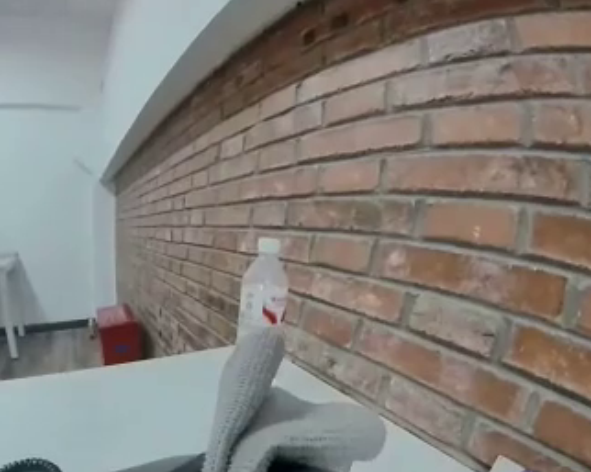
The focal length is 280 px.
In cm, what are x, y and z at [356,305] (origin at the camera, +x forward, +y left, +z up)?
(41.8, -9.5, -10.1)

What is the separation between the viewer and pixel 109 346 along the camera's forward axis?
1068 mm

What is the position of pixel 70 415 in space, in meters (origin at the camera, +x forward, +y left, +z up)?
(0.217, 0.271, -0.209)

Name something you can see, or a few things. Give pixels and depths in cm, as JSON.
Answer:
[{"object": "cloth", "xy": [274, 428], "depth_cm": 7.7}]

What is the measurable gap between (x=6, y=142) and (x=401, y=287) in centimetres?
301.2

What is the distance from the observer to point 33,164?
5.986 ft

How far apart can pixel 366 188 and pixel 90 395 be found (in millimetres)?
500

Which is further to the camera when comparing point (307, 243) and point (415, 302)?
point (307, 243)

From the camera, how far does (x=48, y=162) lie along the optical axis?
6.259 feet

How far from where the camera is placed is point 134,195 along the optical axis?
1.566 m

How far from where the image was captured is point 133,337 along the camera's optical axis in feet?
3.708

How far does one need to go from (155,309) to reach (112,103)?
52.97 inches

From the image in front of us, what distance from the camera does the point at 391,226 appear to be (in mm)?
395

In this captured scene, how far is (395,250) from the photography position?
15.21 inches

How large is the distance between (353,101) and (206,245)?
1.772 ft

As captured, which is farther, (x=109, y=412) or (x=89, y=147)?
(x=89, y=147)

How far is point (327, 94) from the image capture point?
49.8 centimetres

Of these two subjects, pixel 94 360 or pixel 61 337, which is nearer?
pixel 94 360
